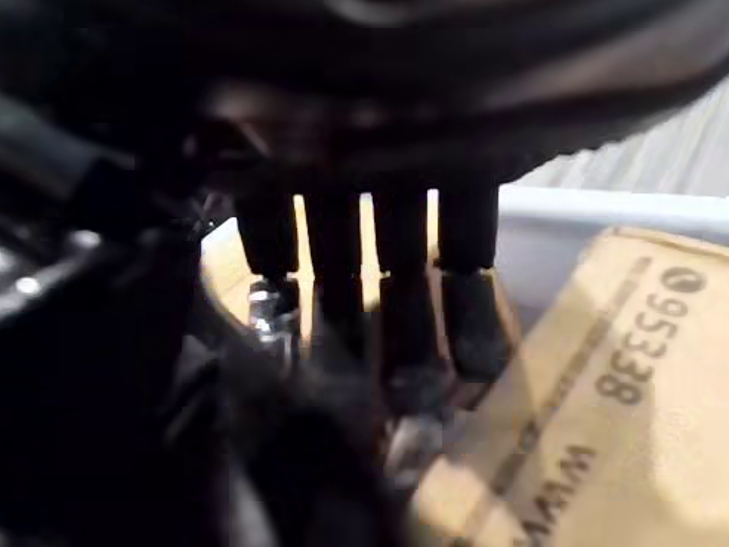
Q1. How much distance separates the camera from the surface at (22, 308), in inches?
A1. 2.4 in

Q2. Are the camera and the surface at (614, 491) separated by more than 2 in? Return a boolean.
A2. true

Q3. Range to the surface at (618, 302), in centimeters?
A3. 10.9 cm

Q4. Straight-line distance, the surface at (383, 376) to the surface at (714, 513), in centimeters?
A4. 6.1 cm

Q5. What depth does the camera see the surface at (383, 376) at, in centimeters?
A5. 8.9 cm

